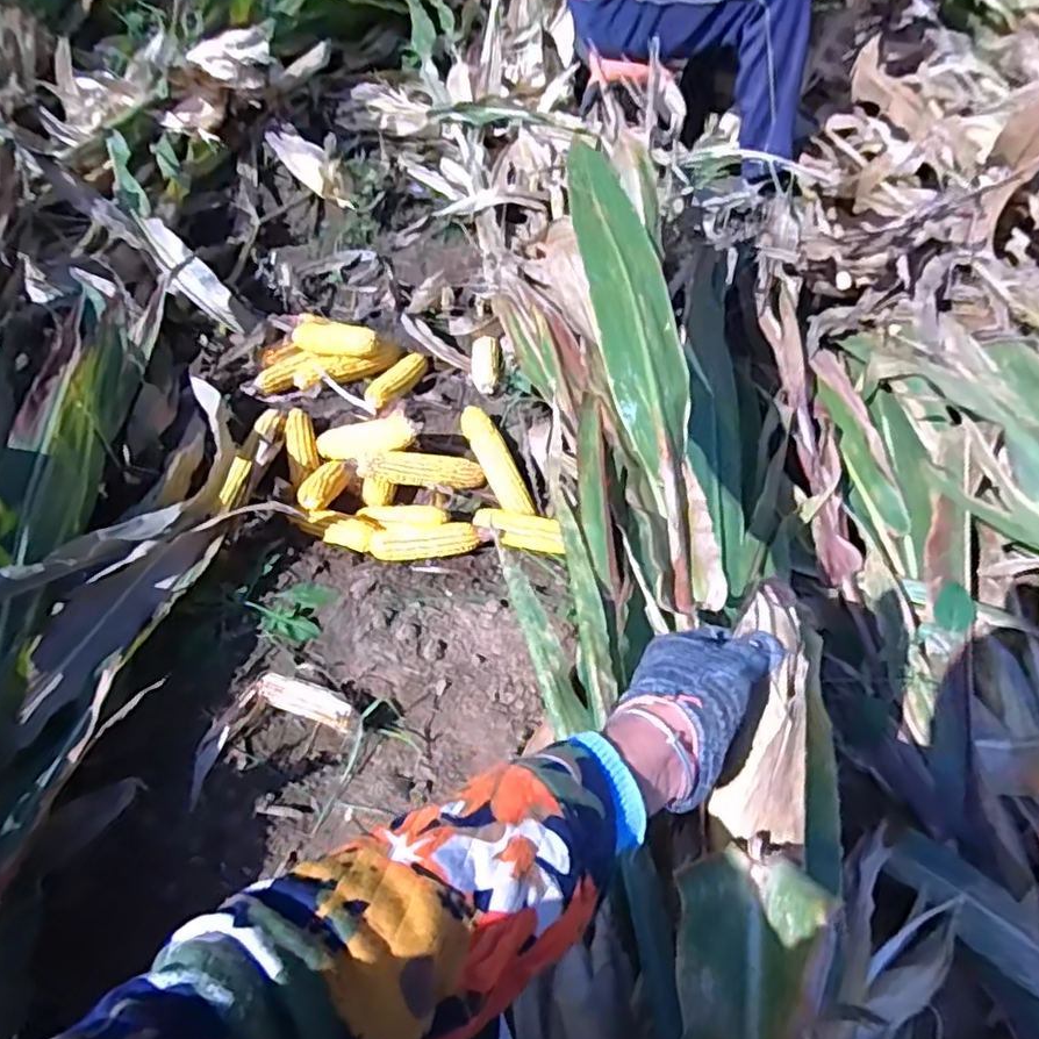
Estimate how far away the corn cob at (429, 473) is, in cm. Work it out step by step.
Edges: (358, 466), (485, 475)
True span ≈ 20.0 cm
Apparent span = √((485 - 358)² + (475 - 466)²) = 127 px
Focal length ≈ 710 px
Distance = focal length · true span / apparent span = 710 · 20.0 / 127 = 111.8 cm
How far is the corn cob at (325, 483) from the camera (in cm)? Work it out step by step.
Edges: (345, 462), (301, 509)
True span ≈ 9.9 cm
Apparent span = √((345 - 301)² + (509 - 462)²) = 64 px
Distance = focal length · true span / apparent span = 710 · 9.9 / 64 = 109.8 cm
